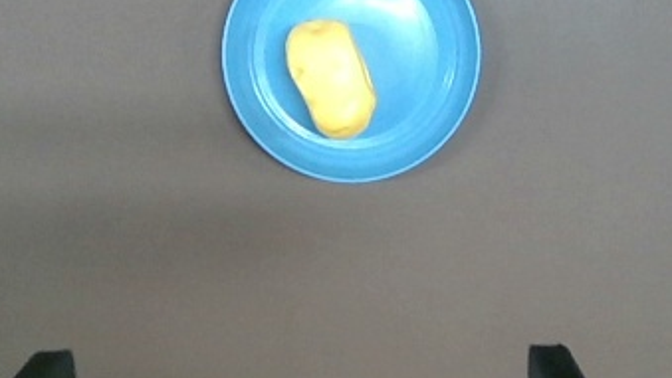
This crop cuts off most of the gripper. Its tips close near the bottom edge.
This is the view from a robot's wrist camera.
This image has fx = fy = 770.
[INFO] offset to the plate @ [421, 30], gripper frame (m; use signs: + is left and up and forward): [-0.067, +0.049, +0.436]
[INFO] end effector approach offset of the potato @ [328, 74] (m): 0.401
